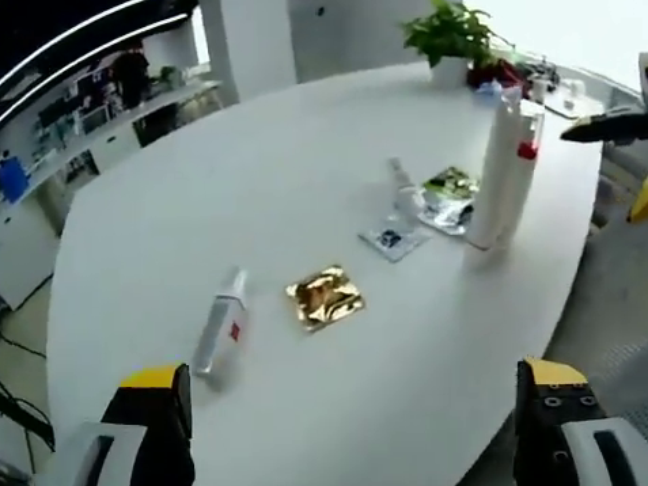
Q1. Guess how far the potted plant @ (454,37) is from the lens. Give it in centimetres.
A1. 71.9 cm.

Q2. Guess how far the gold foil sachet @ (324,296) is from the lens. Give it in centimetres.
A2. 28.2 cm.

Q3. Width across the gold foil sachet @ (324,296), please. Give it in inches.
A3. 2.5 in.

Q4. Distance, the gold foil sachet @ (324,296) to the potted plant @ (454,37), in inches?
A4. 36.8 in.

